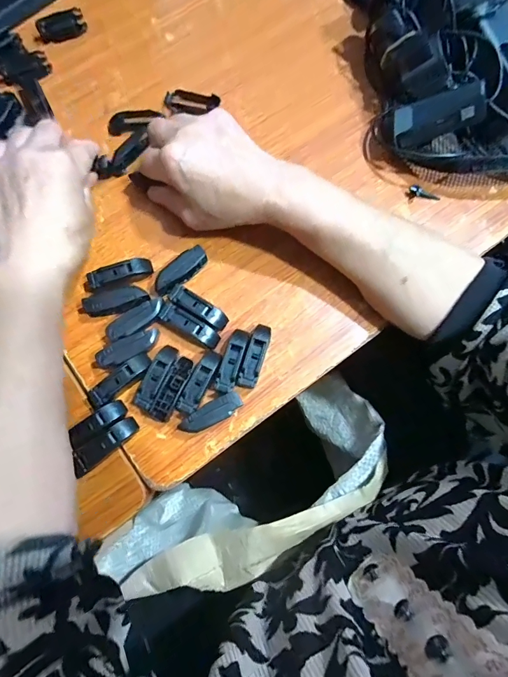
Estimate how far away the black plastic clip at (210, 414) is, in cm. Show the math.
Edge pixels: (179, 429), (239, 396)
Real size ≈ 5.7 cm
Apparent size = √((239 - 179)² + (429 - 396)²) = 68 px
Focal length ≈ 370 px
Distance = focal length · real size / apparent size = 370 · 5.7 / 68 = 31.0 cm
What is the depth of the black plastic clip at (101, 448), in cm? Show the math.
Edge pixels: (74, 469), (137, 424)
Real size ≈ 6.3 cm
Apparent size = √((137 - 74)² + (469 - 424)²) = 77 px
Distance = focal length · real size / apparent size = 370 · 6.3 / 77 = 30.3 cm
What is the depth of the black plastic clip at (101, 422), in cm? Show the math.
Edge pixels: (70, 440), (124, 405)
Real size ≈ 5.4 cm
Apparent size = √((124 - 70)² + (440 - 405)²) = 64 px
Distance = focal length · real size / apparent size = 370 · 5.4 / 64 = 31.2 cm
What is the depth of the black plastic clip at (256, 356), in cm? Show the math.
Edge pixels: (263, 325), (244, 388)
Real size ≈ 5.6 cm
Apparent size = √((263 - 244)² + (388 - 325)²) = 66 px
Distance = focal length · real size / apparent size = 370 · 5.6 / 66 = 31.4 cm
